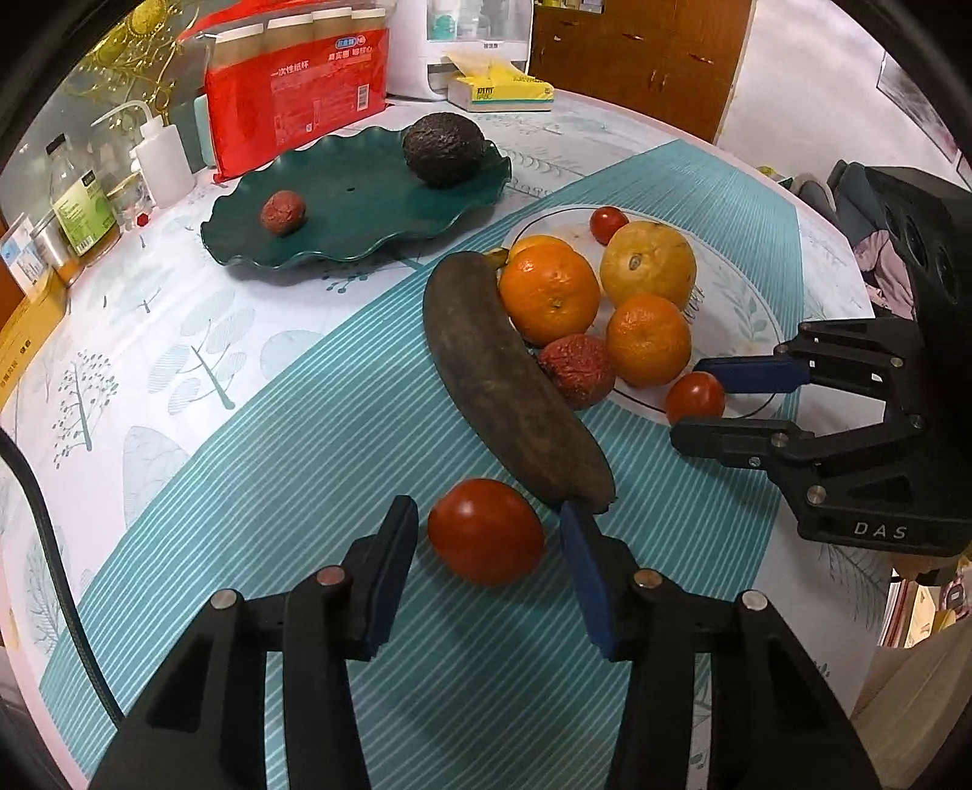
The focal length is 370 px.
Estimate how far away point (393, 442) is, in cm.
14.6
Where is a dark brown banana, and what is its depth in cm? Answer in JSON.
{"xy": [504, 377], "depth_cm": 12.7}
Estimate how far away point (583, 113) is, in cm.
44.9
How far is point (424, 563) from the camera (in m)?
0.12
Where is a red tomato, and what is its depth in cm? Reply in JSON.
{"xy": [486, 532], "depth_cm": 10.2}
